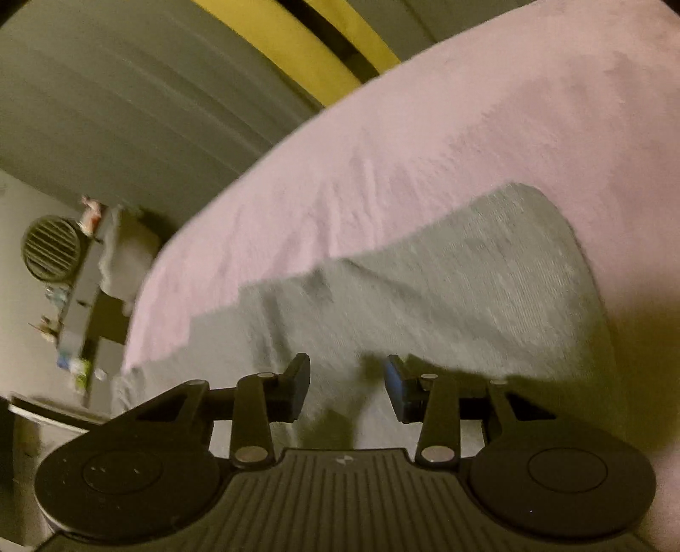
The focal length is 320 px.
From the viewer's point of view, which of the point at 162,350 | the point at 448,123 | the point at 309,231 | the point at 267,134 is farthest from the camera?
the point at 267,134

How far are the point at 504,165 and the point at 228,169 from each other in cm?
135.0

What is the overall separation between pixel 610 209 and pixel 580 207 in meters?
0.021

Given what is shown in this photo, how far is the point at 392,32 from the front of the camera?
0.781 metres

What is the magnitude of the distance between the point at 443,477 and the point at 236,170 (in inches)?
57.77

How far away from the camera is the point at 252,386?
0.288ft

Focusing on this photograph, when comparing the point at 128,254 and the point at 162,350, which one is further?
the point at 128,254

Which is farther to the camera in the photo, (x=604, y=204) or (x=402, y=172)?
(x=402, y=172)

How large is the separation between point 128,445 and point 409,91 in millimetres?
395

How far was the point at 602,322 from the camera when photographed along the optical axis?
0.115 meters

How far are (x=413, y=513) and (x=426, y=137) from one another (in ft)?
0.967

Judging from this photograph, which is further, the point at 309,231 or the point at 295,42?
the point at 295,42

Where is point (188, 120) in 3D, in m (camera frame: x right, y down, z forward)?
(-0.640, -0.679, 1.040)

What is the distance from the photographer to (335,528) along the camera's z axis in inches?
1.55

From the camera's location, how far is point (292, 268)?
1.044 ft

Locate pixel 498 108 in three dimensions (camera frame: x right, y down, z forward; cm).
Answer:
(13.4, -15.9, 22.3)

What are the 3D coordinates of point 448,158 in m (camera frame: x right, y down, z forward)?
(0.086, -0.109, 0.240)

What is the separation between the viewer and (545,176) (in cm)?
17.7

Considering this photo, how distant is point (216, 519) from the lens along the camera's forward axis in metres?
0.038

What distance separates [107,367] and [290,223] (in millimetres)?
1635

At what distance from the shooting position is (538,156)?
0.184 meters

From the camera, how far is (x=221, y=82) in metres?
0.907

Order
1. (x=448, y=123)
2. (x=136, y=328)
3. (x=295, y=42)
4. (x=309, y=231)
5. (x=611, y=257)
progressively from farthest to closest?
(x=295, y=42)
(x=136, y=328)
(x=309, y=231)
(x=448, y=123)
(x=611, y=257)
